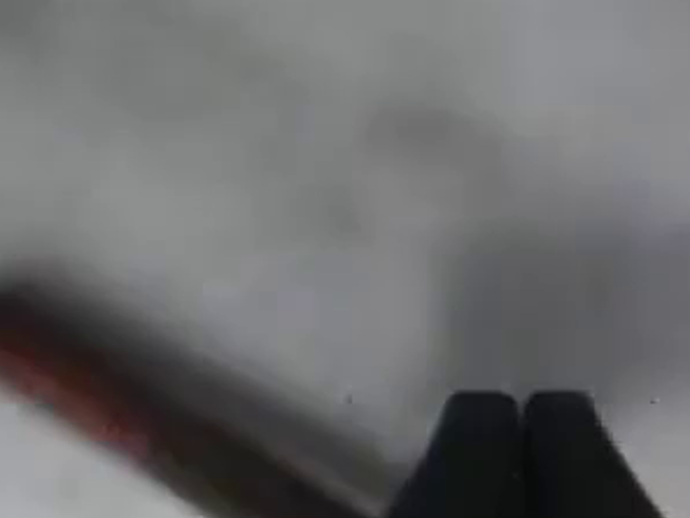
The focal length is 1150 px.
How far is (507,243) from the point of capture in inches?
4.91

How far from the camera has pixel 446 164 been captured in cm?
12.3

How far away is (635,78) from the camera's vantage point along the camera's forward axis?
0.12 m

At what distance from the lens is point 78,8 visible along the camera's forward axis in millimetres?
125

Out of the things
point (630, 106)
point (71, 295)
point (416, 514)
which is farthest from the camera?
point (71, 295)

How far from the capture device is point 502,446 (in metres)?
0.10

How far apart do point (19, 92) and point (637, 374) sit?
74 millimetres

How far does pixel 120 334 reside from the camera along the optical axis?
138mm

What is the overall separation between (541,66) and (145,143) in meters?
0.04

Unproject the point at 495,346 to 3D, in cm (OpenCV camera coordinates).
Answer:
(1.7, 1.0, 13.0)

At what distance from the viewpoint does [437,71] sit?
11.9cm

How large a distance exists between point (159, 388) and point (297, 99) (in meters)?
0.04

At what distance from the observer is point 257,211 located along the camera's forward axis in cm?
12.9

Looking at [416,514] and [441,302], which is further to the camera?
[441,302]

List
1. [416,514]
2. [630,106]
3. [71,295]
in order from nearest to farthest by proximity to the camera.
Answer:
[416,514] < [630,106] < [71,295]

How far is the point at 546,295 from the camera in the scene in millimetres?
126

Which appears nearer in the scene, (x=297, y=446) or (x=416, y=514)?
(x=416, y=514)

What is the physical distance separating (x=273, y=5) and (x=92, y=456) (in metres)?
0.06

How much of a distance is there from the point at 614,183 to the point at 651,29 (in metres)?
0.02

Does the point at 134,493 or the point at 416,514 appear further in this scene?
the point at 134,493

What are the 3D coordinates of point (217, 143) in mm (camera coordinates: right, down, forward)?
(-14, -13, 127)

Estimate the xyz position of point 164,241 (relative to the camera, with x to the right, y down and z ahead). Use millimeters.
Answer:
(-20, -2, 133)
